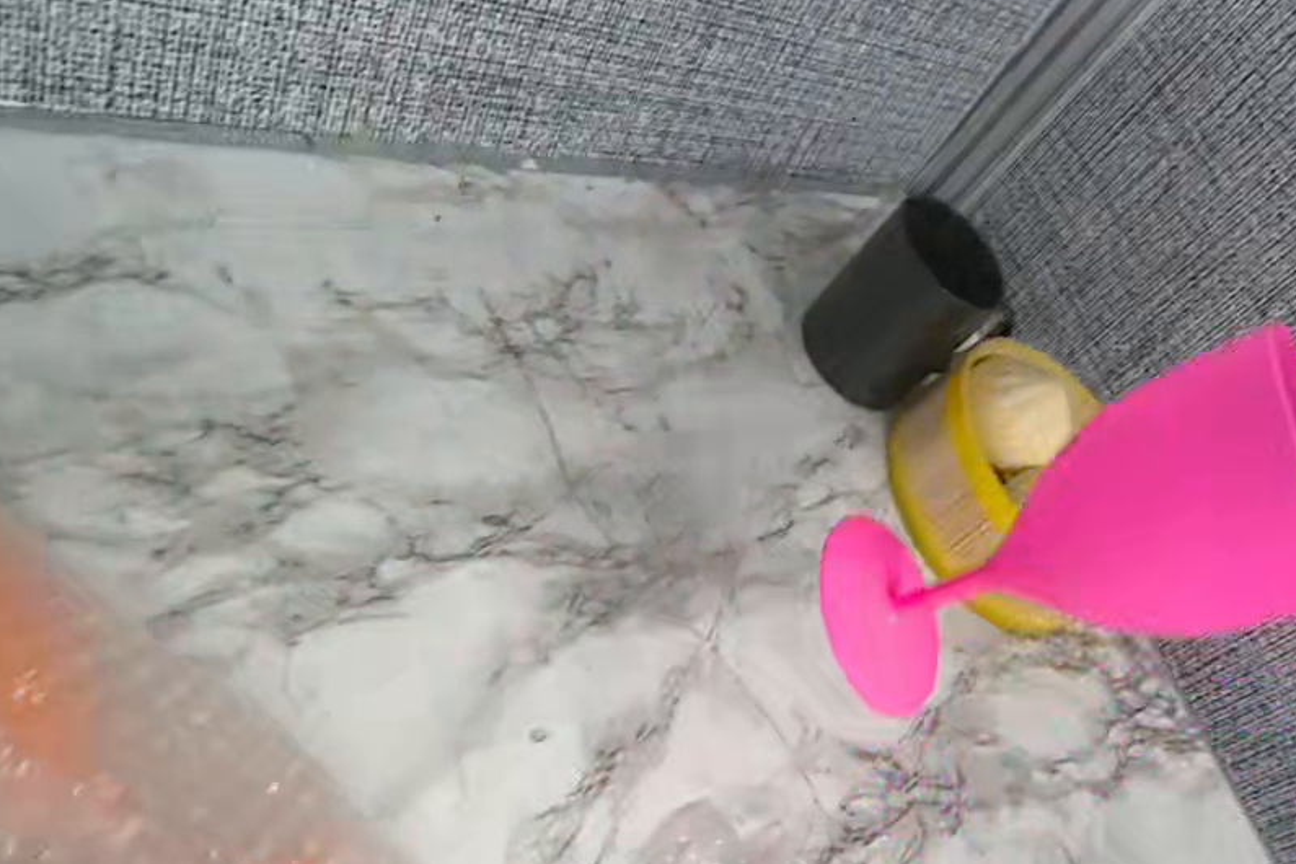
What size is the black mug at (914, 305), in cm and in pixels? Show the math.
True size ≈ 12.2 cm
Endpoints: (832, 388), (984, 236)
Apparent size = √((984 − 832)² + (388 − 236)²) = 215 px
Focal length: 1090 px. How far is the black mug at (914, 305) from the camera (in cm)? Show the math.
Depth = focal length × true size ÷ apparent size = 1090 × 12.2 ÷ 215 = 61.9 cm
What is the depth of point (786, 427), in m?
0.609
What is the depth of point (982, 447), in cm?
62.5
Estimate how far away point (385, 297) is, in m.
0.488
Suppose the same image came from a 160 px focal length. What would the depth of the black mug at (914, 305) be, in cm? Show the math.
Depth = focal length × true size ÷ apparent size = 160 × 12.2 ÷ 215 = 9.1 cm
